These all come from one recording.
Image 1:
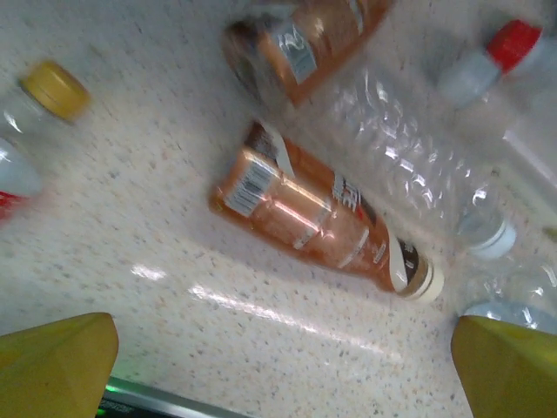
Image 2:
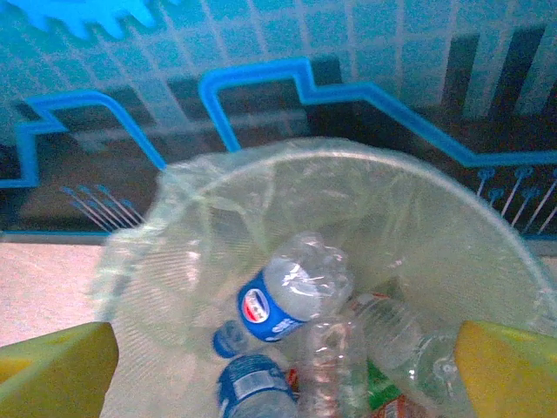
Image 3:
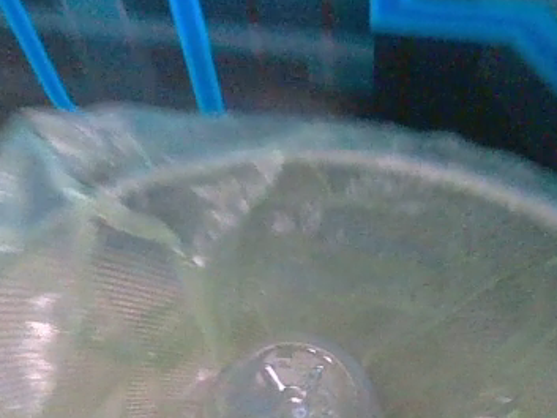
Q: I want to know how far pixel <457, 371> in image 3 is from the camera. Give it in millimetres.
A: ~262 millimeters
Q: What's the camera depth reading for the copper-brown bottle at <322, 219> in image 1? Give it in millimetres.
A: ~179 millimeters
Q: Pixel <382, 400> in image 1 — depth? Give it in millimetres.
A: ~260 millimeters
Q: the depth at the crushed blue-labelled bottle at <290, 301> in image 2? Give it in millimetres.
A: ~257 millimeters
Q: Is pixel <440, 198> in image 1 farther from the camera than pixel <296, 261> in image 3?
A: No
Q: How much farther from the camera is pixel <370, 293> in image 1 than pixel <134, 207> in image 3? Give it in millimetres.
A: 41 millimeters
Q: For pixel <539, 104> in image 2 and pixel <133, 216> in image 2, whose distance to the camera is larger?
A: Pixel <133, 216> in image 2
